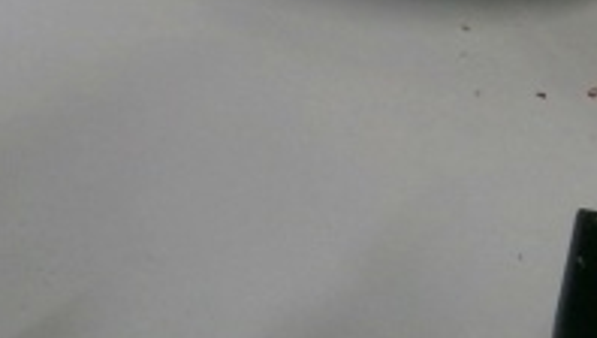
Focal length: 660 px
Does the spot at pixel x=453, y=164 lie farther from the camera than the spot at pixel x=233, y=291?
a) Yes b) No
a
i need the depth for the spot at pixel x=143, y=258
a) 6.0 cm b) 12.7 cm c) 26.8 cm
b
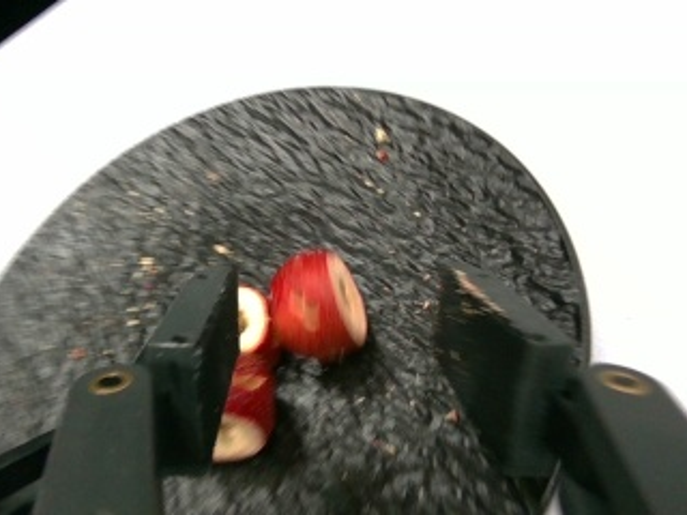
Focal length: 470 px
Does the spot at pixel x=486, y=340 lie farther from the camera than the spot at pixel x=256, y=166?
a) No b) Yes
a
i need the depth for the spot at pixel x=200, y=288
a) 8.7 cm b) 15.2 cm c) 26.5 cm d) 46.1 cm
a
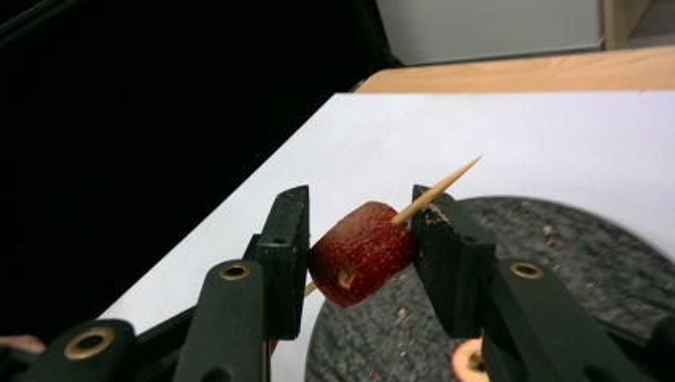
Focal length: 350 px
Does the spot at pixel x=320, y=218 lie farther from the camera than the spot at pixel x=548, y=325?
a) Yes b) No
a
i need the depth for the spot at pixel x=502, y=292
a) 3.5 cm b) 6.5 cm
b
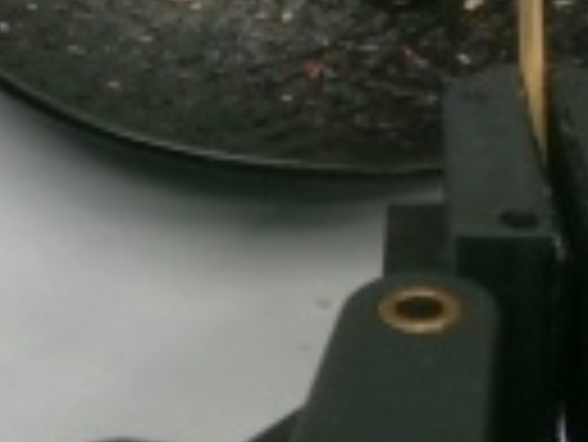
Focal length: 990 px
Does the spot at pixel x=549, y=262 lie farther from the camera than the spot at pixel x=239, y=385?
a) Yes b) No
b
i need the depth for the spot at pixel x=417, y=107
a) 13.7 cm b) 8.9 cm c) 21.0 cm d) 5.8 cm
c
